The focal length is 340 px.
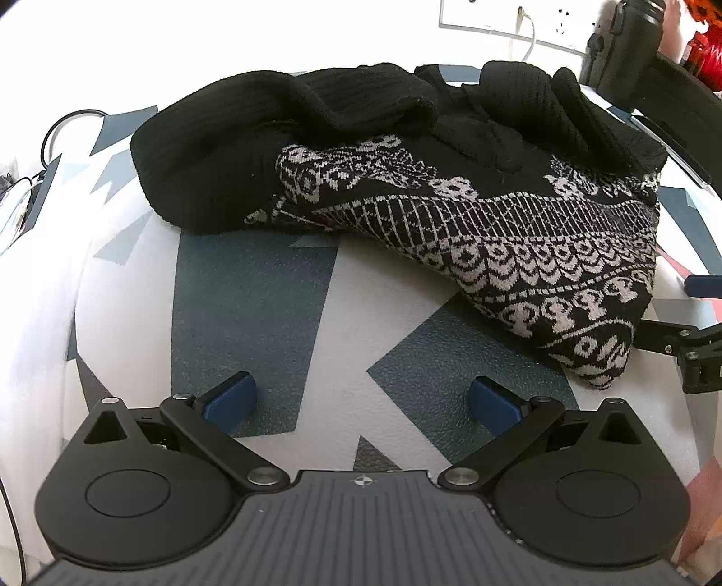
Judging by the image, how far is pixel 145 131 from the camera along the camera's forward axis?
0.160 m

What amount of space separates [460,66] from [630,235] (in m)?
0.359

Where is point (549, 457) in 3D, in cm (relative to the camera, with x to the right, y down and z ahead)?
(4.2, 3.5, 6.0)

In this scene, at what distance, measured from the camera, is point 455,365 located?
0.157 meters

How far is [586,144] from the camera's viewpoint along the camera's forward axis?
0.578 ft

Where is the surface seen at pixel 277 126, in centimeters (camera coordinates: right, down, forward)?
(-4.9, -10.3, 17.8)

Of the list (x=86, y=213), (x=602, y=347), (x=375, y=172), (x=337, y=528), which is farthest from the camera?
(x=86, y=213)

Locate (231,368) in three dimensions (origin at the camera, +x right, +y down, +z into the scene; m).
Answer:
(-0.063, 0.034, 0.155)

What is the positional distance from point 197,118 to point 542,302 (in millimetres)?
213

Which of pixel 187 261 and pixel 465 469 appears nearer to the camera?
pixel 465 469

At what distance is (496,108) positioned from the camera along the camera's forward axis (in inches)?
7.78

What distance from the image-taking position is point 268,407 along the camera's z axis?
0.145 m

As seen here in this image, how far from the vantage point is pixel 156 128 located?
160mm

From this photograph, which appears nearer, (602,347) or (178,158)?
(602,347)

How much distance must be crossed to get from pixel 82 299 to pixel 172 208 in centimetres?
9.5

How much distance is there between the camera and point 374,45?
35.2cm

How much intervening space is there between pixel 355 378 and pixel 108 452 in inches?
4.47

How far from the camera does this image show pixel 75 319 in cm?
16.8

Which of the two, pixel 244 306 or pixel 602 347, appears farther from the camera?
pixel 244 306

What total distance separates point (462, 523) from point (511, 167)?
194 millimetres

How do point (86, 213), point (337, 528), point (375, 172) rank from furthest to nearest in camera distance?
point (86, 213), point (375, 172), point (337, 528)

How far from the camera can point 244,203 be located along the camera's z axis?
0.186 m

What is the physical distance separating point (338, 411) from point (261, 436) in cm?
3.7
